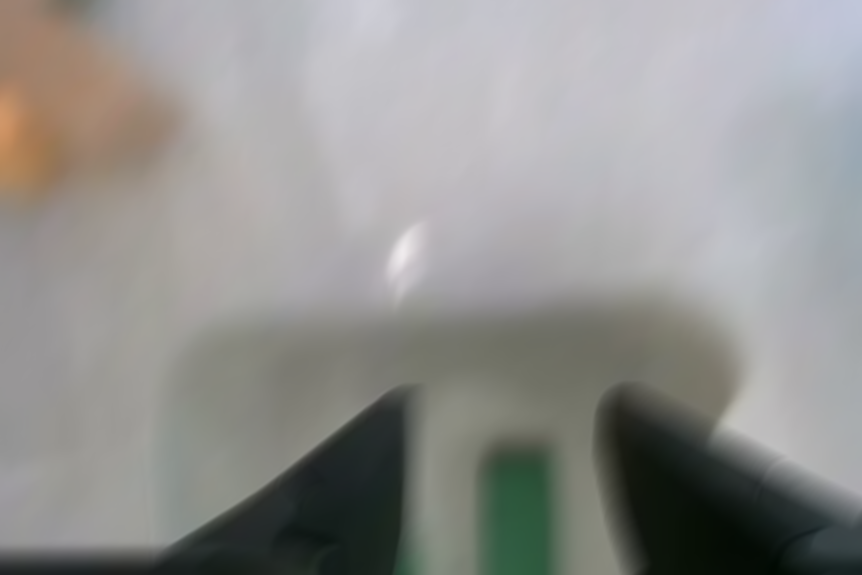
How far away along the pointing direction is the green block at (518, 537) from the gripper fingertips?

Around 7.9 cm

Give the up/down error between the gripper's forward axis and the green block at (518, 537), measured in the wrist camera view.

Down by 9.0 cm

